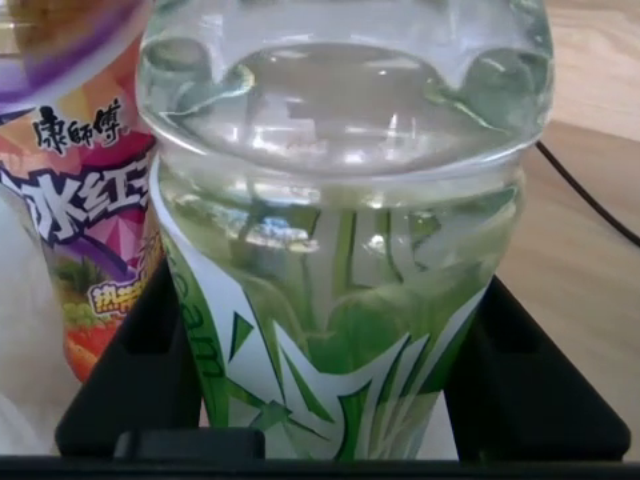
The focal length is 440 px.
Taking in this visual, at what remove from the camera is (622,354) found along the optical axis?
25.2 centimetres

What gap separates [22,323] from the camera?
0.199m

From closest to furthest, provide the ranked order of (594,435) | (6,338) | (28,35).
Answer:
1. (594,435)
2. (28,35)
3. (6,338)

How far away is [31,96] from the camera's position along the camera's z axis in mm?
98

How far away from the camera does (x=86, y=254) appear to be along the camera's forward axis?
0.138 m

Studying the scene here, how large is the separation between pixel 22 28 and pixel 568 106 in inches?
18.98

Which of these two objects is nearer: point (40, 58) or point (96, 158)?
point (40, 58)

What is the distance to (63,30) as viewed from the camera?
0.094 meters

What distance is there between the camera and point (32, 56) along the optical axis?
0.093 m

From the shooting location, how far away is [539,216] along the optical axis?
1.103ft

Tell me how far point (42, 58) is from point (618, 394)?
0.927 ft

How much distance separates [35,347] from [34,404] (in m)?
0.030

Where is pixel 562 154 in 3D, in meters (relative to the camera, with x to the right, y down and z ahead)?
(0.216, -0.077, 0.408)

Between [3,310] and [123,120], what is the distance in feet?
0.429

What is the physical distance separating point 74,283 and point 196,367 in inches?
3.36

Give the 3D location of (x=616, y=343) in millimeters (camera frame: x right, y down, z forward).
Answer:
(165, 58, 257)

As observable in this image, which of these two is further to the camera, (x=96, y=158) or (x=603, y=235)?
(x=603, y=235)

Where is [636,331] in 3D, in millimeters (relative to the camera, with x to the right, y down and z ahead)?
(181, 53, 265)

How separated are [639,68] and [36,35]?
18.84 inches

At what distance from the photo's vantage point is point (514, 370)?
0.254 ft

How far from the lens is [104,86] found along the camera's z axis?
106 mm

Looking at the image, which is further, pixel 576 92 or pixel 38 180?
pixel 576 92

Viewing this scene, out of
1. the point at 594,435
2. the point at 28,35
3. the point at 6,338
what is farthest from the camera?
the point at 6,338
